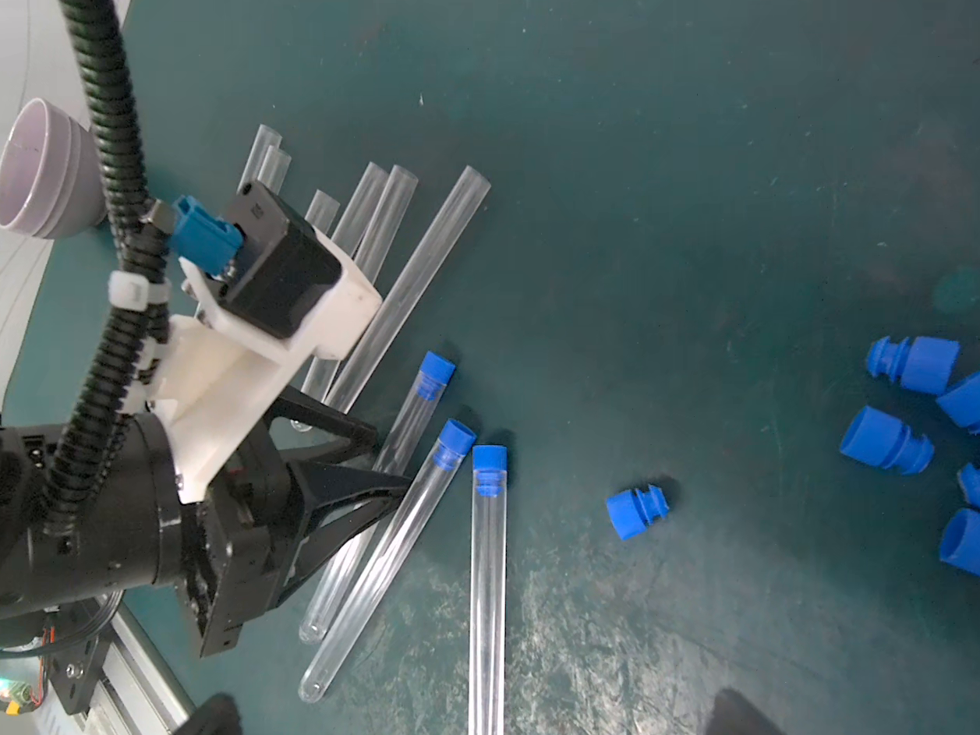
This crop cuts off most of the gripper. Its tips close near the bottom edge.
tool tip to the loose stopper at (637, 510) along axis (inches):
4
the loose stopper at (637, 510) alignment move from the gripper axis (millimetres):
right 64 / down 29
